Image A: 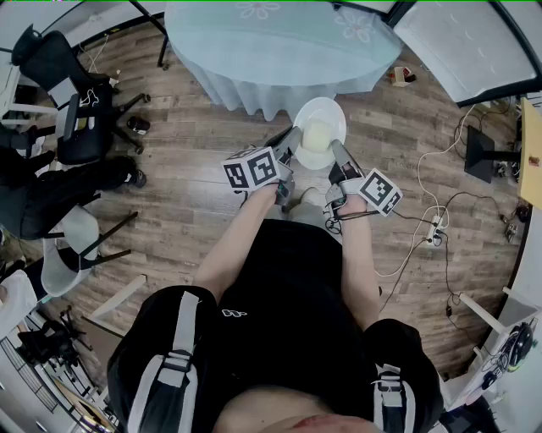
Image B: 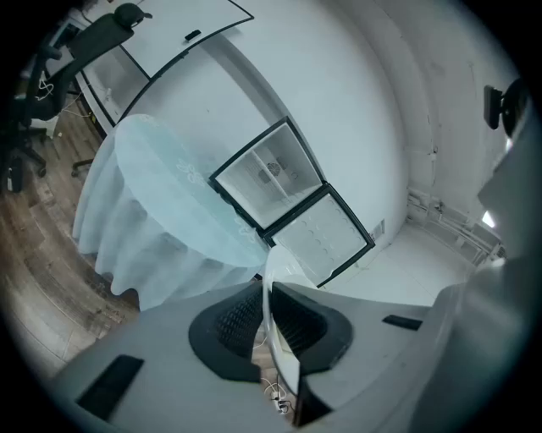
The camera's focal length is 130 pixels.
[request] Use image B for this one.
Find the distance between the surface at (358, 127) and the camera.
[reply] roughly 1.024 m
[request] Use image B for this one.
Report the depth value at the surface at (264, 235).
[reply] roughly 0.671 m
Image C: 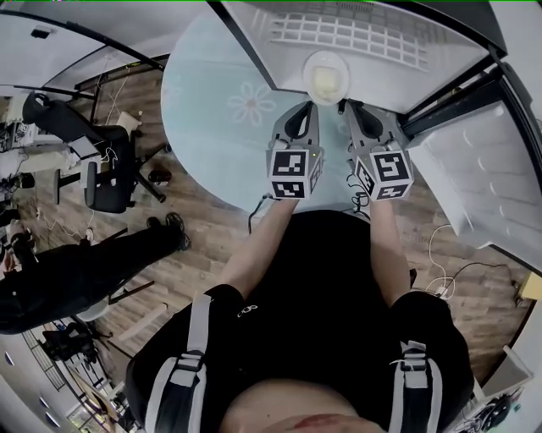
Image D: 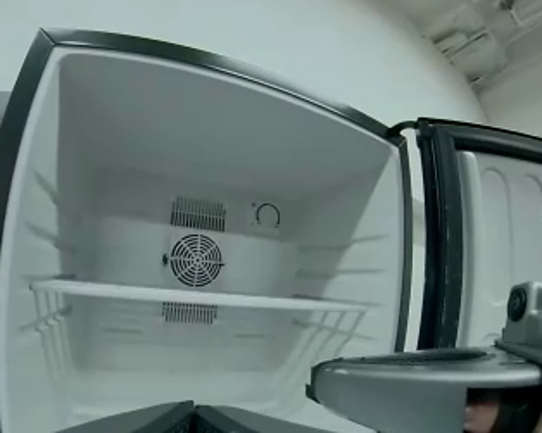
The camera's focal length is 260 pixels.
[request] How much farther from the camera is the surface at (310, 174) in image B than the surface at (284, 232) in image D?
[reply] 0.230 m
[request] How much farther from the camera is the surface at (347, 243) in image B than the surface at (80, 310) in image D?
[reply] 0.306 m
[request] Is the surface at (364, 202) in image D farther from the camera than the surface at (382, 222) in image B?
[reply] no
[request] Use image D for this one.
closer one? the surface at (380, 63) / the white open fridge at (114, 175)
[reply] the white open fridge at (114, 175)
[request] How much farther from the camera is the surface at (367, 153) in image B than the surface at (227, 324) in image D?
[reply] 0.782 m
